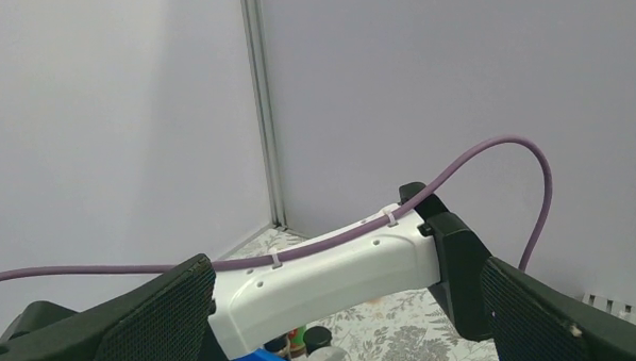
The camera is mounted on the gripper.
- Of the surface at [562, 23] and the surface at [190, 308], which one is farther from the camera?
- The surface at [562, 23].
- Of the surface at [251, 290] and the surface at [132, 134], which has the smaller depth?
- The surface at [251, 290].
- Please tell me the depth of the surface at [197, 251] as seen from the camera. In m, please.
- 1.024 metres.
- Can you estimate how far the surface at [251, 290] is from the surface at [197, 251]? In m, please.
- 0.723 metres.
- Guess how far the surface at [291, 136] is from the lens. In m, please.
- 1.097 metres.
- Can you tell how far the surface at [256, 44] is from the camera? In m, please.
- 1.034 metres.
